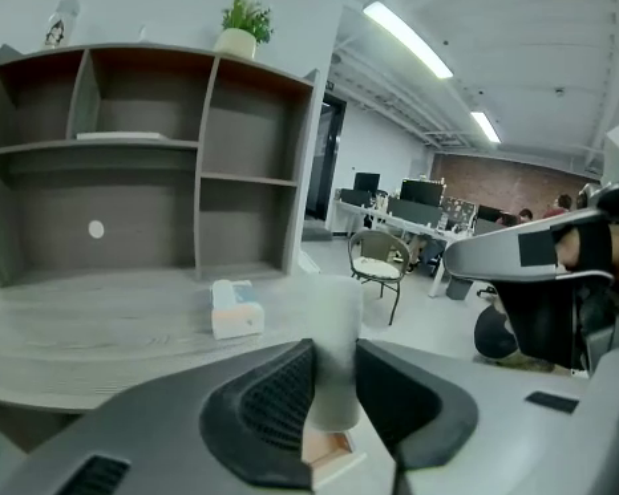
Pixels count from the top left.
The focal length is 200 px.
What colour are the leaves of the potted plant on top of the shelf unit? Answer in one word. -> Green
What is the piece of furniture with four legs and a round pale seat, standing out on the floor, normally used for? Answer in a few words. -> Sitting on
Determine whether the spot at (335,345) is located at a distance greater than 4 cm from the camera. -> yes
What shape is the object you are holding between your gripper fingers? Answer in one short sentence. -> It is roughly cylindrical.
